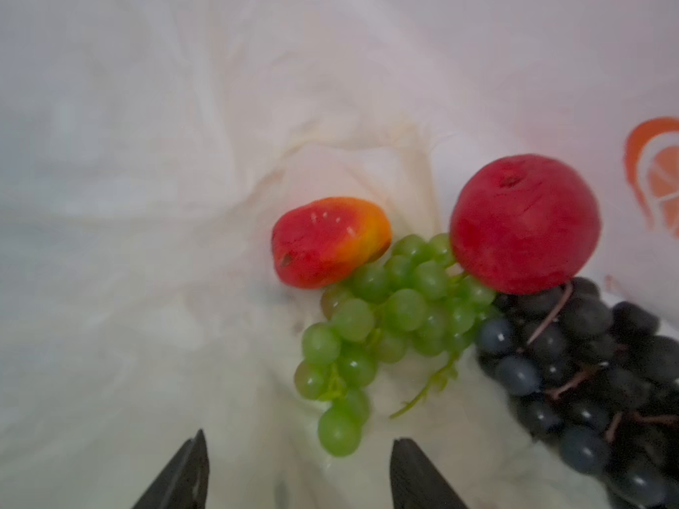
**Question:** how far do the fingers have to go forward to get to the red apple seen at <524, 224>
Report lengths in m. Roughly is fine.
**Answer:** 0.07

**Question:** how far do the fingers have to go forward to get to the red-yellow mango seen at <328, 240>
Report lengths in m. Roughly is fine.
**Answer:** 0.09

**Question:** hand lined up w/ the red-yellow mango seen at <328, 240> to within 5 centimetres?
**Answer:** yes

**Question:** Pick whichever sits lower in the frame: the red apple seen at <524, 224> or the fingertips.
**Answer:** the fingertips

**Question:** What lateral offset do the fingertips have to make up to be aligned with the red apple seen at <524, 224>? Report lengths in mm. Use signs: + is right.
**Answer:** 93

